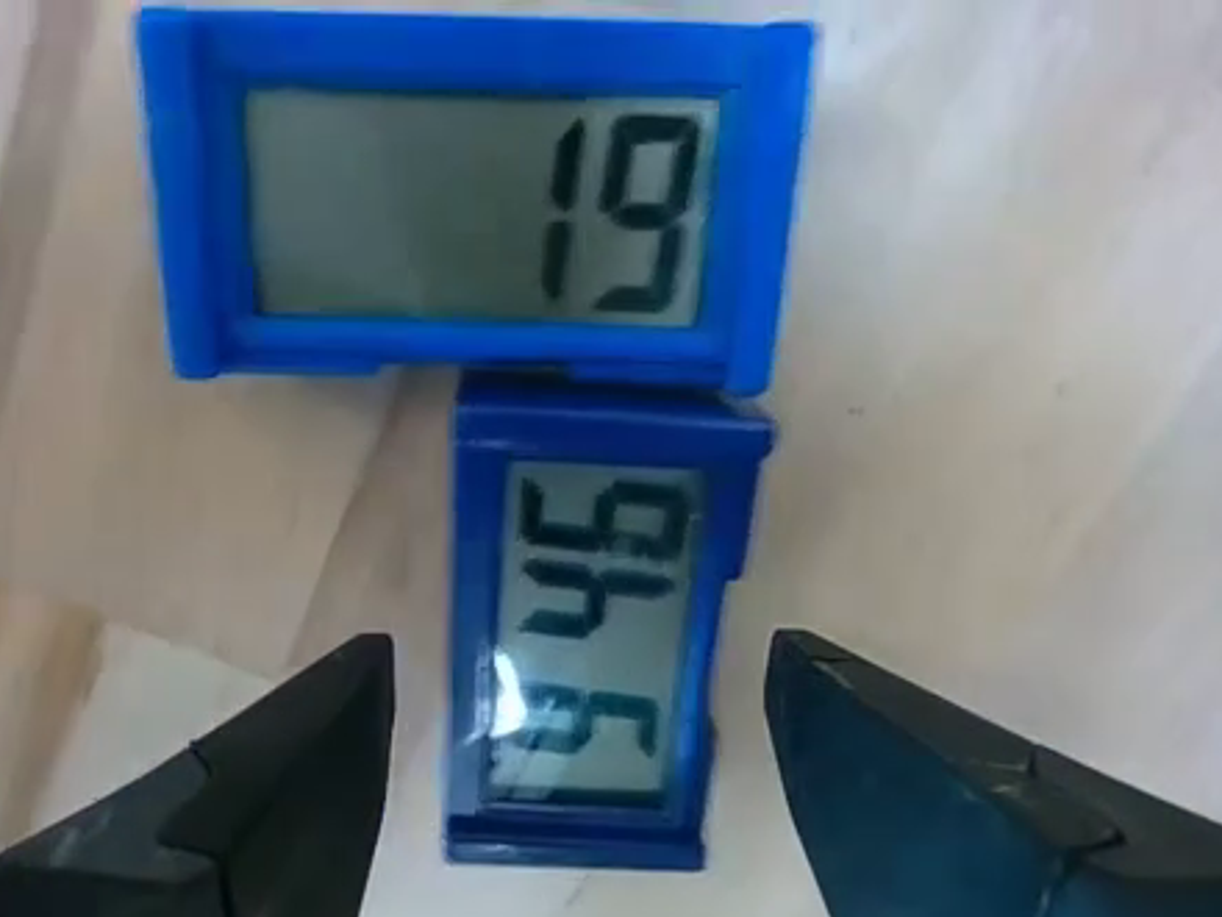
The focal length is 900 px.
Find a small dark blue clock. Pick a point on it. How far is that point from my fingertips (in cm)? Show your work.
Where the fingertips would meet: pixel (588, 667), depth ≈ 11.0 cm
Small dark blue clock: pixel (481, 193), depth ≈ 8.9 cm
Ahead = object depth − fingertip depth = 8.9 − 11.0 = -2.1 cm
Right of the fingertips ≈ -1.2 cm
Down from the fingertips ≈ -5.0 cm
Distance = √(ahead² + right² + down²) = √((-2.1)² + (-1.2)² + (-5.0)²) = 5.6 cm
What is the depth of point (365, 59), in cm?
8.3
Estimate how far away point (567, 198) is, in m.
0.089
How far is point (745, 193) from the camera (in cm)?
8.7
